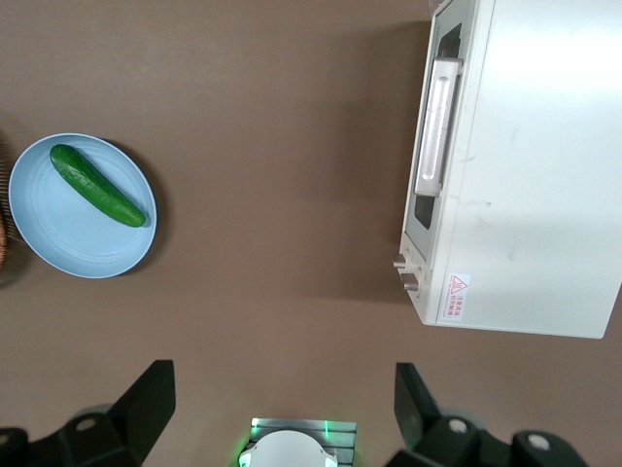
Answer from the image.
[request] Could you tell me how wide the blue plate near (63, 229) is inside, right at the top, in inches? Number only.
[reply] 8
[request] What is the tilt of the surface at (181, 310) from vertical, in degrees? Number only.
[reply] 90
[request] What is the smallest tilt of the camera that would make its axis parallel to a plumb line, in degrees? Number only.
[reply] 17
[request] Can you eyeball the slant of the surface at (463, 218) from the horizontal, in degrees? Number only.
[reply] 2
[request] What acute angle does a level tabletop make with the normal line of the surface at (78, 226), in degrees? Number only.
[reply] 90
